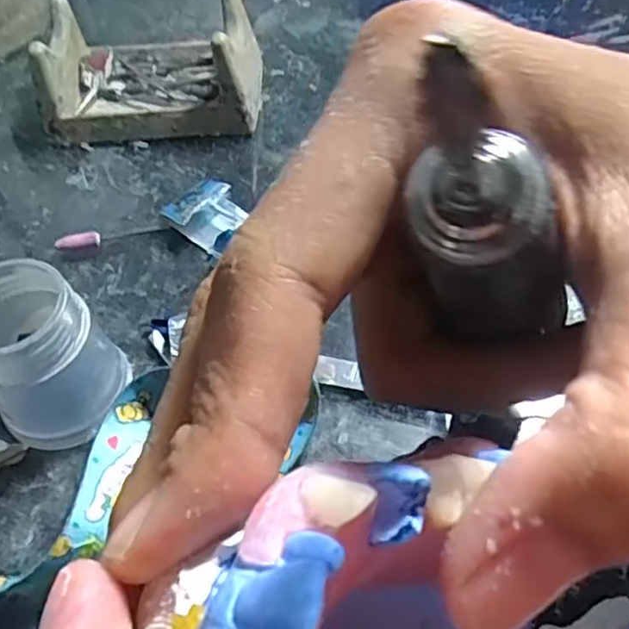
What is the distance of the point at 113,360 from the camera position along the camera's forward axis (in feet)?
0.76

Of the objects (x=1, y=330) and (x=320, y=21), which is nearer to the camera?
(x=1, y=330)

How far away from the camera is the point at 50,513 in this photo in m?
0.21

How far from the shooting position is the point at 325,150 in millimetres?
90

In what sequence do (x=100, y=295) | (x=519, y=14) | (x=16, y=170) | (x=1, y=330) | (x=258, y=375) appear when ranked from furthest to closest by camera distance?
(x=519, y=14) > (x=16, y=170) > (x=100, y=295) > (x=1, y=330) > (x=258, y=375)

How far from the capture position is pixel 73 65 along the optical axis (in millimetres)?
331

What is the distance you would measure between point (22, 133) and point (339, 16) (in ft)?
0.59

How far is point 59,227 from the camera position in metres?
0.30

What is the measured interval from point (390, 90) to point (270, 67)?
0.934 feet

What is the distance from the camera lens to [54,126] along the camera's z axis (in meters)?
0.32

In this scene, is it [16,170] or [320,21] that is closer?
[16,170]

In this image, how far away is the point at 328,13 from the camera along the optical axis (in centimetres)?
38.4

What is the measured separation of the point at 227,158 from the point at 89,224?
0.225 feet

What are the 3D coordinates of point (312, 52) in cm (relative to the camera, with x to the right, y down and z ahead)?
(-0.1, -13.8, 36.2)

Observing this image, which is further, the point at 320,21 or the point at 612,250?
the point at 320,21

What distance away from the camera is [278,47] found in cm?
36.7

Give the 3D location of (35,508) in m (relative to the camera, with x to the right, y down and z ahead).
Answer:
(-0.089, 0.062, 0.215)

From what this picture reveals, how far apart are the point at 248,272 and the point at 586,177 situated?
50 mm

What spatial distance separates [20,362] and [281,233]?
5.47 inches

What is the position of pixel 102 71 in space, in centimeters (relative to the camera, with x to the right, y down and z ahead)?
(-10.2, -11.7, 33.5)

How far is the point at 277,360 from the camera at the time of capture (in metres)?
0.08

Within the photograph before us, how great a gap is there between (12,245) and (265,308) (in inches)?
9.56

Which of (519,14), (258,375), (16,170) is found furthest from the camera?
(519,14)
